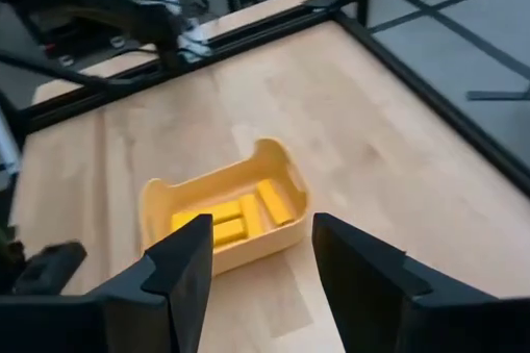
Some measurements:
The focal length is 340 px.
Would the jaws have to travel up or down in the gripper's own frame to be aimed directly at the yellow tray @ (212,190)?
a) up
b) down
b
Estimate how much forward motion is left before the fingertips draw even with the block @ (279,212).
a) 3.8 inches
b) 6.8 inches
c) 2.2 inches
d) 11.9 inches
d
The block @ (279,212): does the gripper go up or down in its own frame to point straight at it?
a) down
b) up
a
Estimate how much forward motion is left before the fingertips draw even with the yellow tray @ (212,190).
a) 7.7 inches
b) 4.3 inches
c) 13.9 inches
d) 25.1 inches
c
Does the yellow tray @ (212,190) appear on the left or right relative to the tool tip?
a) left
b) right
a
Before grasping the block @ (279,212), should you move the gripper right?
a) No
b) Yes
b
